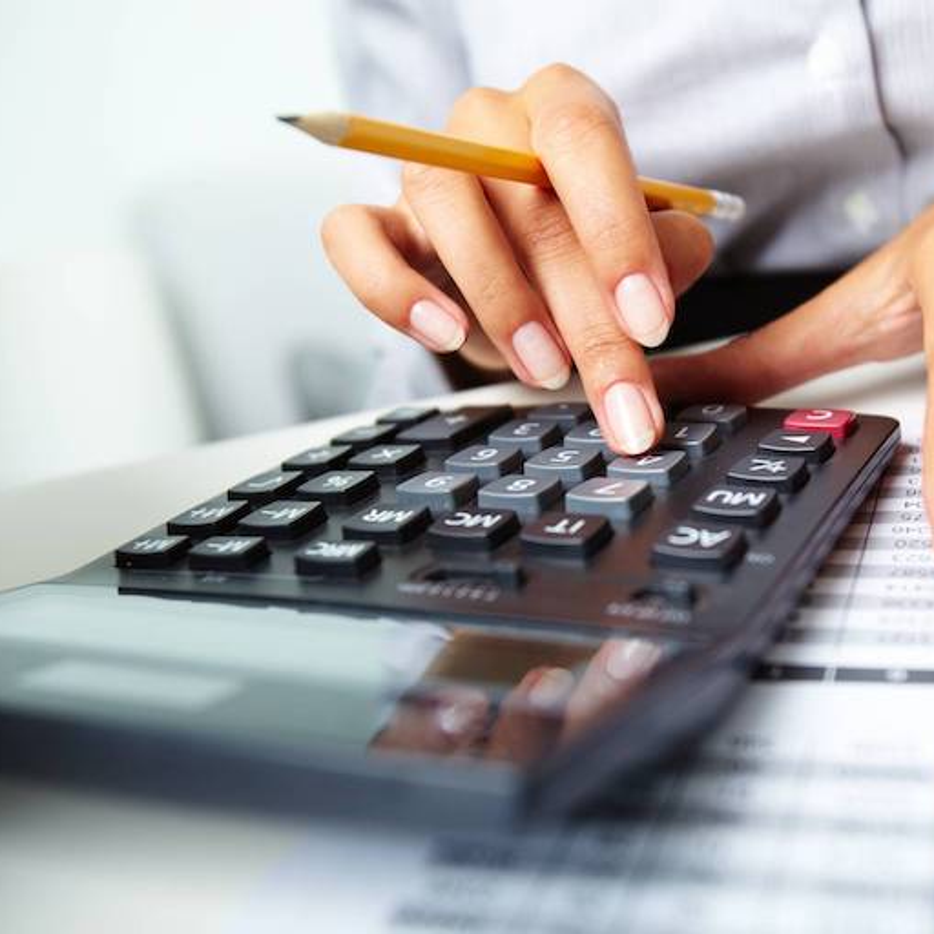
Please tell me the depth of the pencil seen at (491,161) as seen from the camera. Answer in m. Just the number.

0.425

